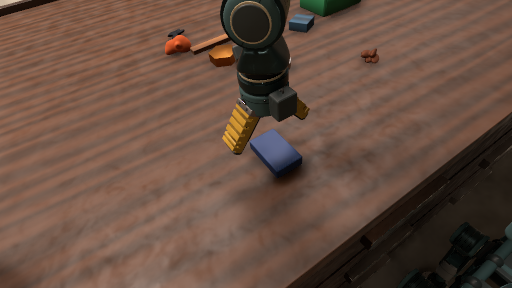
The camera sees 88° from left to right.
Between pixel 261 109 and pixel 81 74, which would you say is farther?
pixel 81 74

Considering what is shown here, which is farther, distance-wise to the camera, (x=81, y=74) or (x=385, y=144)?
(x=81, y=74)

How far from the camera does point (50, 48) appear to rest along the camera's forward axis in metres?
0.921

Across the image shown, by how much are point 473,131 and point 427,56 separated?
0.259 meters

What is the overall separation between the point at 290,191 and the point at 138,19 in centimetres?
93.7

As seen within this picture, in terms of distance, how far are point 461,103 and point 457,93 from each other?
0.107 ft

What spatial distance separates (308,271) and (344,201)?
0.123 m

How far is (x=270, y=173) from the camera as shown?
47.4 centimetres

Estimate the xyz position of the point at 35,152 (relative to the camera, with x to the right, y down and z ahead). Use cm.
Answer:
(-47.3, 1.8, 57.4)

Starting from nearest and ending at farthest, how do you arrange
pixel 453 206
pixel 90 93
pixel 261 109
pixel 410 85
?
pixel 261 109, pixel 410 85, pixel 90 93, pixel 453 206

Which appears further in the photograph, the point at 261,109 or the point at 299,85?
the point at 299,85

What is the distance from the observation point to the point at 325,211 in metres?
0.415

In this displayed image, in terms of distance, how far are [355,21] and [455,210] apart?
1024 mm

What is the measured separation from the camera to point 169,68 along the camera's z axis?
750 millimetres

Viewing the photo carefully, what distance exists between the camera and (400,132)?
506 millimetres

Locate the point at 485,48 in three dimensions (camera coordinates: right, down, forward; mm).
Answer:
(564, -235, 658)

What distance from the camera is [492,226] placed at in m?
1.186

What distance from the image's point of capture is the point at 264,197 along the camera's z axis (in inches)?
17.42

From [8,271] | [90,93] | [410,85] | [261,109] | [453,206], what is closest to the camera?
[261,109]

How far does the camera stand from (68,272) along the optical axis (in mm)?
392

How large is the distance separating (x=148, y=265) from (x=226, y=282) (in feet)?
0.391

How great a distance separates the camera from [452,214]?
4.071 feet

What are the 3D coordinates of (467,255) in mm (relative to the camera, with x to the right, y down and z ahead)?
(662, 349, 839)
